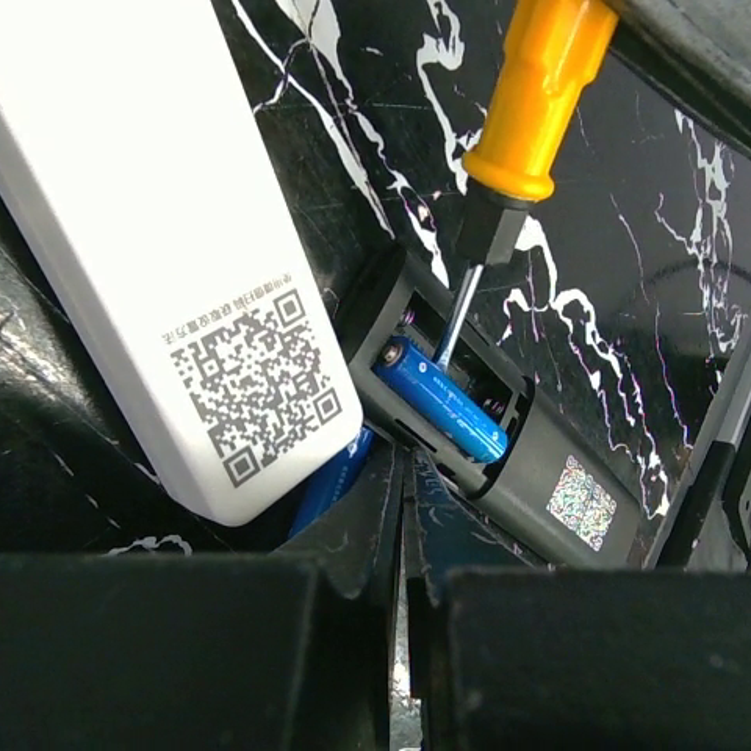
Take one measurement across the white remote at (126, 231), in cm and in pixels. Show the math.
Actual size ≈ 3.8 cm
Opposite edges: (48, 276), (266, 153)
Size in the image = sqrt((266 - 48)^2 + (276 - 153)^2) = 250 px
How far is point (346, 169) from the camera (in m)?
0.137
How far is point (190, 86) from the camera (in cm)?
9.0
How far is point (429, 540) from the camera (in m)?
0.087
